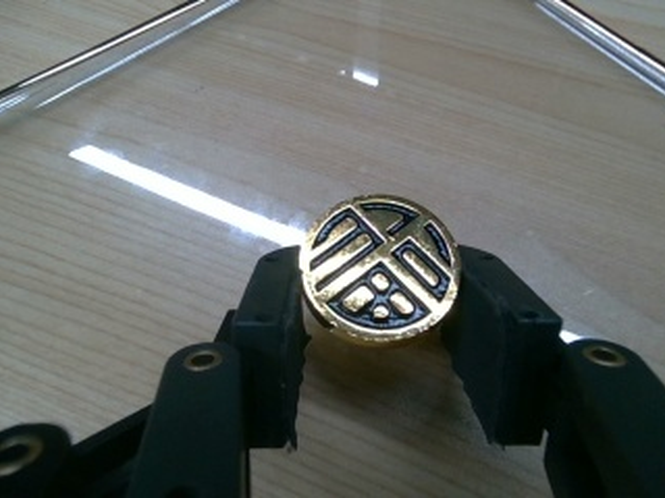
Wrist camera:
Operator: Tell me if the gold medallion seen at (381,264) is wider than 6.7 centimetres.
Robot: Nope.
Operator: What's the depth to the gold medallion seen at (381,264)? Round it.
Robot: Maybe 9 centimetres.
